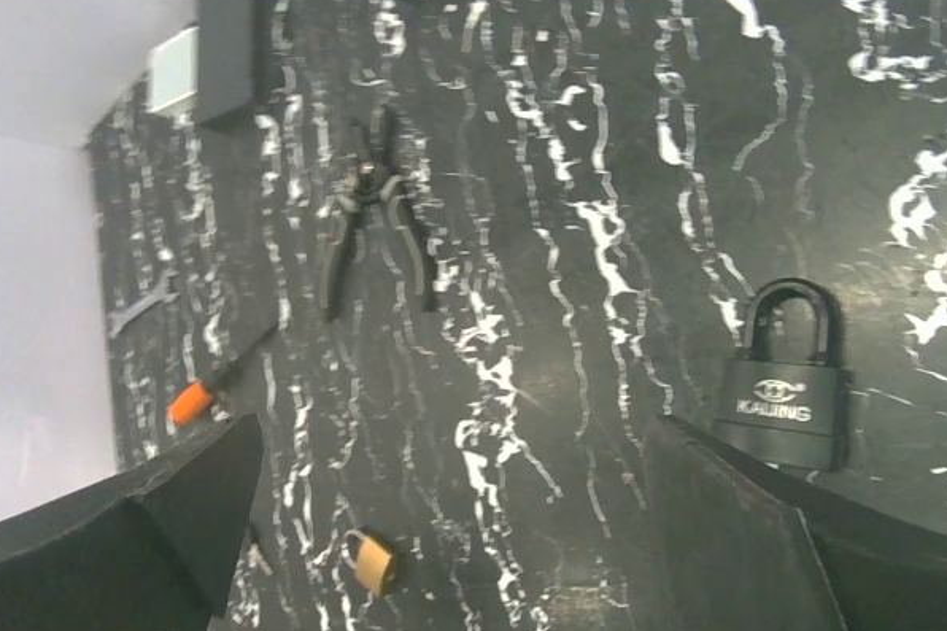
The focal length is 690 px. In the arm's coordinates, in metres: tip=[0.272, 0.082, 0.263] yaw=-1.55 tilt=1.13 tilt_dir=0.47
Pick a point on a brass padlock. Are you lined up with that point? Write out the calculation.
Brass padlock: at (372, 563)
Going straight down, the gripper lands at: (780, 407)
Offset right in the picture ≈ -0.301 m
Offset up in the picture ≈ -0.121 m
Picture right, in the arm's axes = (cos(yaw), sin(yaw)) = (cos(-1.55), sin(-1.55)) = (0.021, -1.000)
Picture up, in the arm's axes = (-sin(yaw), cos(yaw)) = (1.000, 0.021)
Move = offset right · picture right + offset up · picture up = -0.301 · (0.021, -1.000) + (-0.121) · (1.000, 0.021) = (-0.127, 0.298) m
New position = tip + move = (0.272, 0.082) + (-0.127, 0.298) = (0.145, 0.380) m
Distance to move = √((-0.127)² + 0.298²) = 0.324 m
Lined up (within 0.02 m)? 0.324 ≥ 0.02, so no
